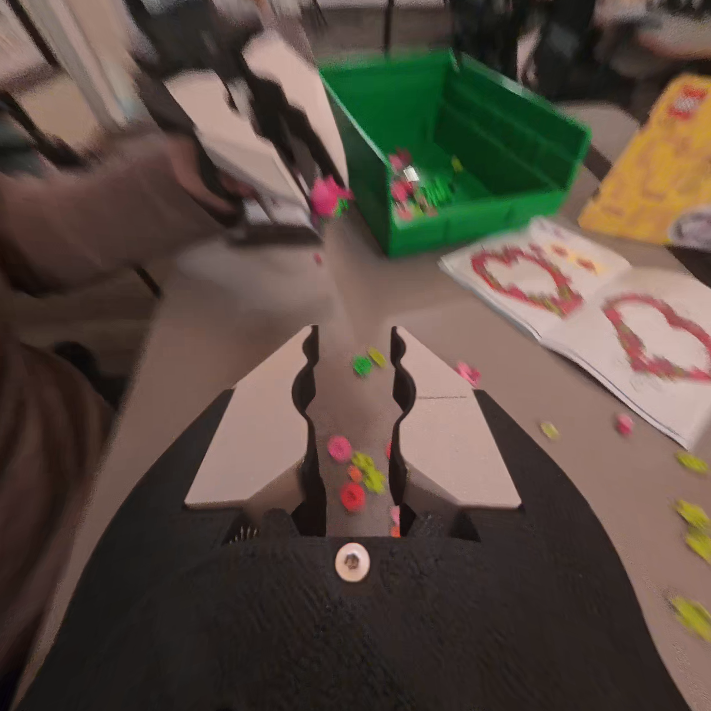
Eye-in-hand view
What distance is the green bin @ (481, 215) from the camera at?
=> 30.6cm.
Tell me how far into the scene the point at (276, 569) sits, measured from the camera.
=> 4.9cm.
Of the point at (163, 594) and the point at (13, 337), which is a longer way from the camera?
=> The point at (13, 337).
